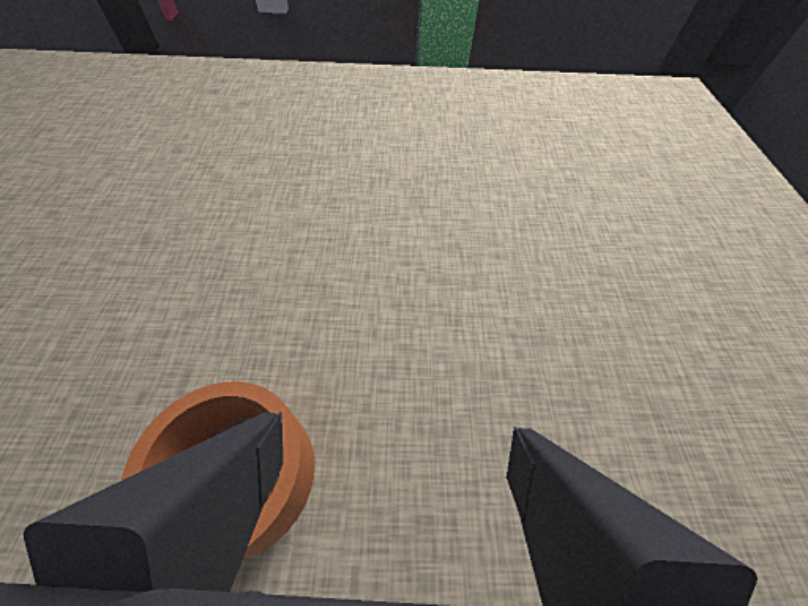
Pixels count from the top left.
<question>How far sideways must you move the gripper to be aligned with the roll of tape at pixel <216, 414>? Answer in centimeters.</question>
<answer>Left 12.4 centimeters</answer>
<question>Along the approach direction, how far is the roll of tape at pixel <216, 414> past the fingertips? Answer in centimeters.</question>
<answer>11.8 centimeters</answer>
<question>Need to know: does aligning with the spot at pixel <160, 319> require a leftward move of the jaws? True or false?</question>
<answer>True</answer>
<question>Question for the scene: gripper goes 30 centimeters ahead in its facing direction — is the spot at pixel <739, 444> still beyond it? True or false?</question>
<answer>False</answer>
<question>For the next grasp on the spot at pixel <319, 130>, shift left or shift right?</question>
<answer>Left</answer>
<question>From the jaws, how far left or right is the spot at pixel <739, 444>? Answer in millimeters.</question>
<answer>Right 244 millimeters</answer>
